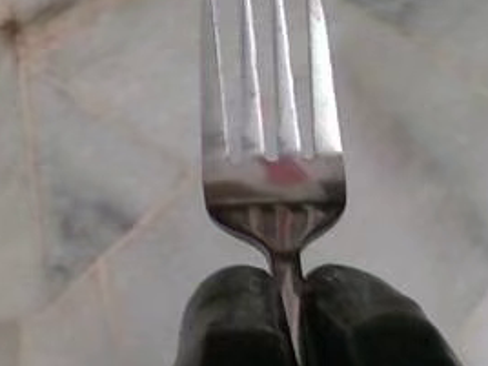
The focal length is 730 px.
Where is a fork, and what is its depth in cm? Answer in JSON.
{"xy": [275, 184], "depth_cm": 11.7}
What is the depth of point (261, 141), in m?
0.12
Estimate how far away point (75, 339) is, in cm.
71.1
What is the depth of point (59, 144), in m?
0.76
